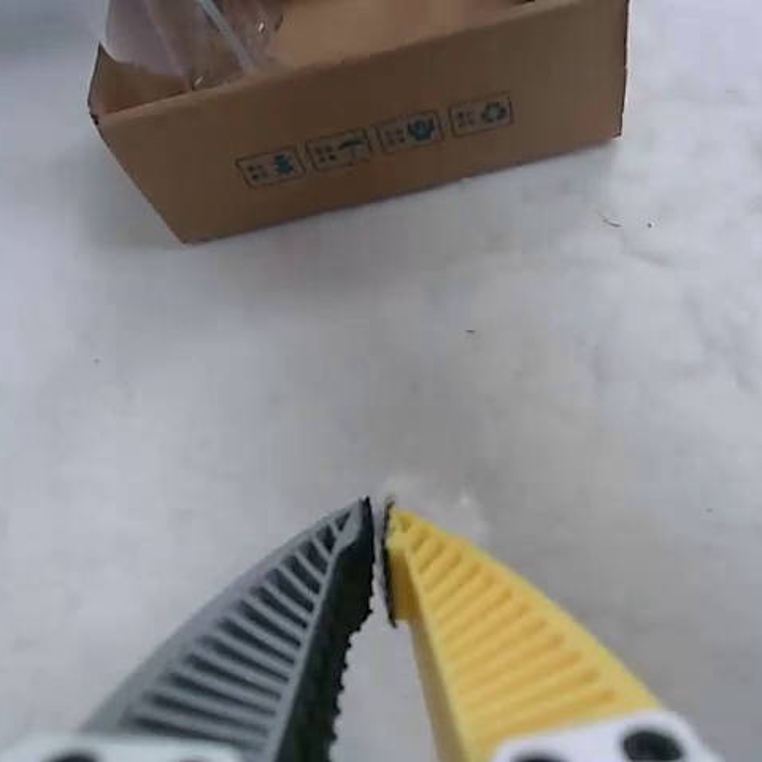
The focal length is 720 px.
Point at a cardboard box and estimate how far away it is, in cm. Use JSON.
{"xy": [400, 96], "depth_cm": 23.7}
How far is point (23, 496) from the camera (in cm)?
24.2
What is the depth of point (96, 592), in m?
0.22
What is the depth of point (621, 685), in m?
0.09
